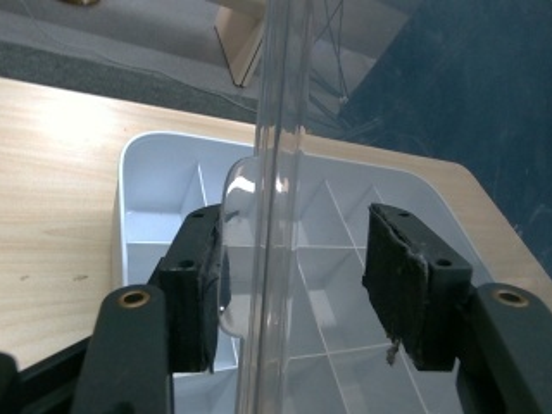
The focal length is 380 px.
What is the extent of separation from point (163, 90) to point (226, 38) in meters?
0.508

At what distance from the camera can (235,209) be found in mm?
107

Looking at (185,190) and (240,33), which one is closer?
(185,190)

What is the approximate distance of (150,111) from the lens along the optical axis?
1.270 feet

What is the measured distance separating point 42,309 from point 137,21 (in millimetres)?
1773

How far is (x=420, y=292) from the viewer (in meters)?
0.074

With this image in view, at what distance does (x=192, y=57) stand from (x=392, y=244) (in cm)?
179.4

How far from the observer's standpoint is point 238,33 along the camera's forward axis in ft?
5.341

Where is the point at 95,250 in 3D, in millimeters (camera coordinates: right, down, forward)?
(-131, 32, 268)

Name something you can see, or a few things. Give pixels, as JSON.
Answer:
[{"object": "tray", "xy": [128, 199]}, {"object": "lid", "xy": [276, 130]}]

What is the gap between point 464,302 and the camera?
7.1cm

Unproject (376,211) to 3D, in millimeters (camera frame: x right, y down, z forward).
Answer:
(27, 1, 100)

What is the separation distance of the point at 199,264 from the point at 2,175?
0.898ft

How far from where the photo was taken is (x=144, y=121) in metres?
0.373

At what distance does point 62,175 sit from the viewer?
29.4 cm

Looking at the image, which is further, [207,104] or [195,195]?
[207,104]

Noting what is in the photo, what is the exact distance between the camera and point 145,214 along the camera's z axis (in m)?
0.299

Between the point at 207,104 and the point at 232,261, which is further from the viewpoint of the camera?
the point at 207,104
